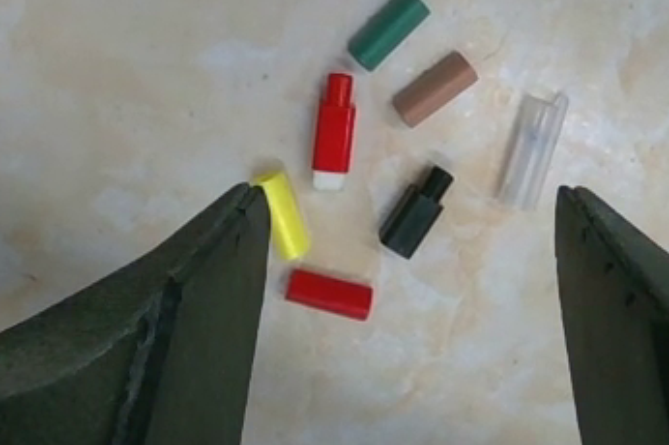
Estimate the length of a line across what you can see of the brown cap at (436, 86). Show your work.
Real size: about 3.0 cm
Opposite edges: (399, 115), (468, 63)
Size in pixels = sqrt((468 - 399)^2 + (115 - 63)^2) = 86 px
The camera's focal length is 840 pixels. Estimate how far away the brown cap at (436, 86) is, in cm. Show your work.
Depth = focal length * real size / size in pixels = 840 * 3.0 / 86 = 29.3 cm
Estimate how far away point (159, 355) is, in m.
0.086
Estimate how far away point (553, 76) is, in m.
0.304
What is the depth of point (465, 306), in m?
0.313
